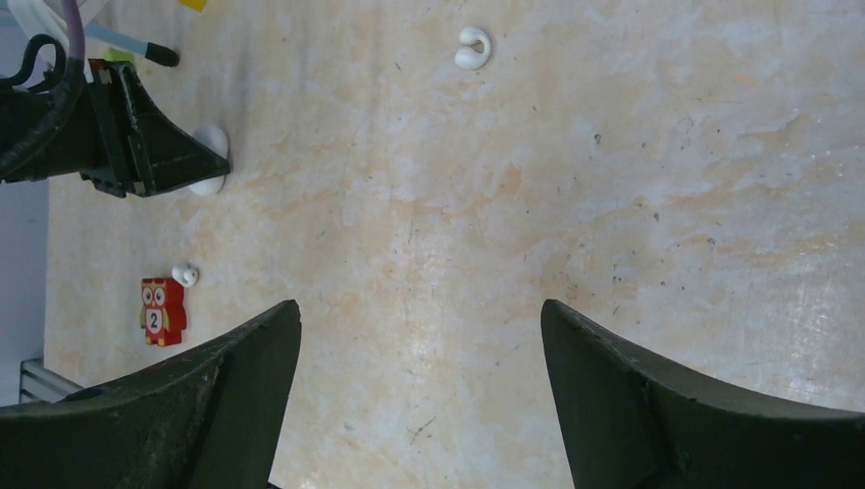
Depth reading at the red owl block, in m? Leave out the unit.
0.447

Need the left-right offset of the red owl block wrt the fingertips. Answer in m. Leave out the unit. Use signs: + is right.
-0.270

